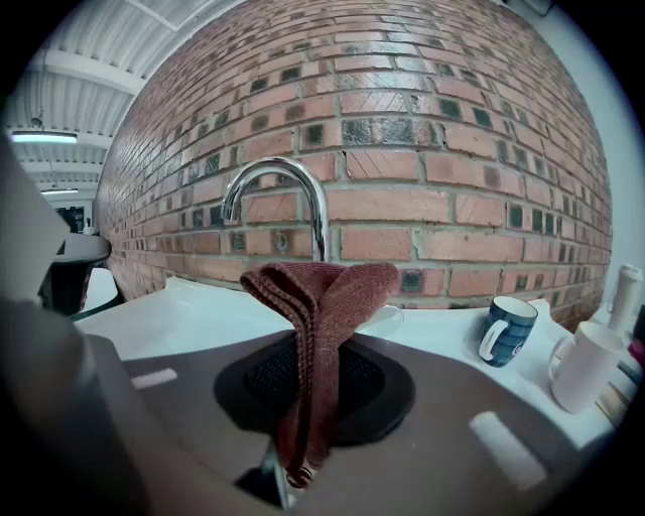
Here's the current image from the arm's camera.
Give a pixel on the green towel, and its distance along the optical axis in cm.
I can't tell, because I don't see any green towel.
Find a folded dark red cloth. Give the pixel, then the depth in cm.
(317, 334), 7.9 centimeters
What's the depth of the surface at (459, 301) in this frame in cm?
around 21.0 centimeters
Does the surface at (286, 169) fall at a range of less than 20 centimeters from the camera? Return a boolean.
true
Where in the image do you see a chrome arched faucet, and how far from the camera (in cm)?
(320, 214), 16.5 centimeters
